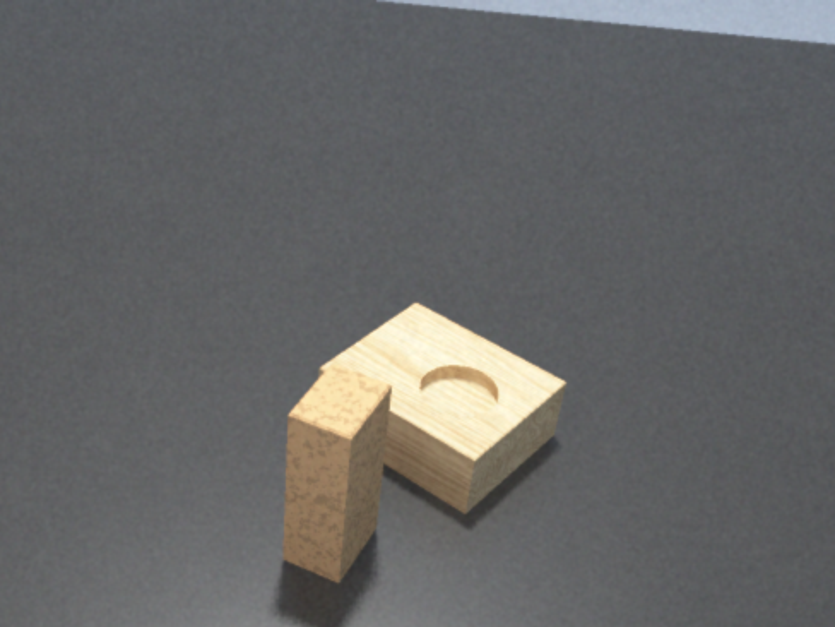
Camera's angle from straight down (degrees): 54 deg
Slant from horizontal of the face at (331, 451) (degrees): 90 deg
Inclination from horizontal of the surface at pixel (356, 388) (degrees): 0 deg
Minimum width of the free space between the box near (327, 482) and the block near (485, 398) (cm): 2.8 cm
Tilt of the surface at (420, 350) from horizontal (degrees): 0 deg
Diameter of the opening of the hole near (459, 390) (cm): 3.0 cm
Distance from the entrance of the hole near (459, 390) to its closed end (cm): 0.6 cm
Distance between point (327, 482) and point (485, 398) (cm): 9.8 cm
